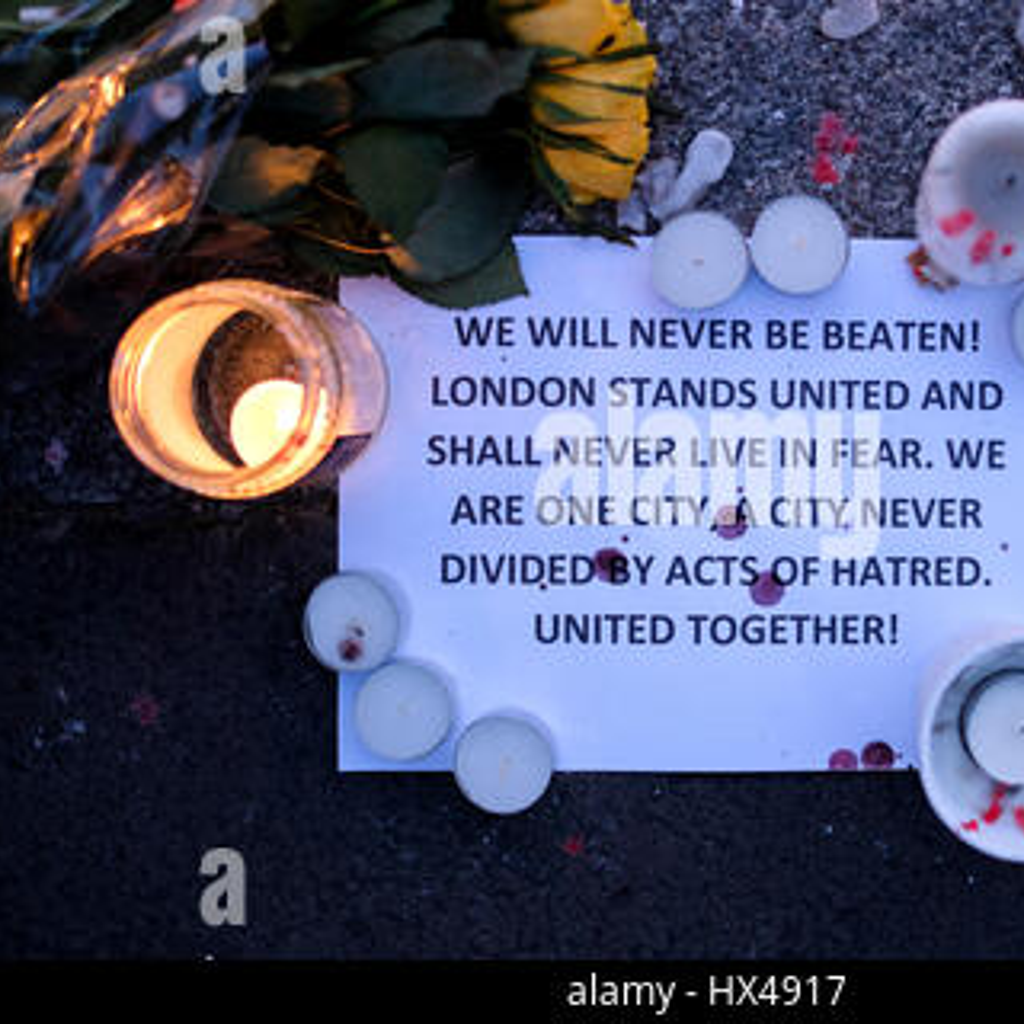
Input: Can you tell whether the glass votive holder at (248, 388) is broader than 24 cm? (yes/no)
Output: no
Input: depth from camera for the glass votive holder at (248, 388)
(Unit: centimetres) Number only.
Output: 57.0
Input: Let me check the distance from the white pillar candle at (1003, 193) to the green leaf at (443, 81). (Unit: centimetres) Number only.
Output: 21.1
